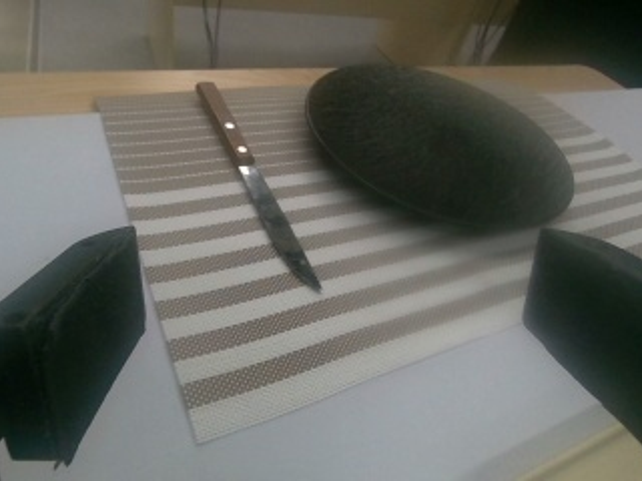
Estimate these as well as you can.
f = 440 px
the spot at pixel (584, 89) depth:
0.577 m
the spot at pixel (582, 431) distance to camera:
0.219 m
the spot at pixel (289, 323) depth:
0.220 m
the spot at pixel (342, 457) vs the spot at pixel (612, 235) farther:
The spot at pixel (612, 235)
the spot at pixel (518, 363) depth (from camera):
0.240 m
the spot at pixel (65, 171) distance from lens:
0.254 m
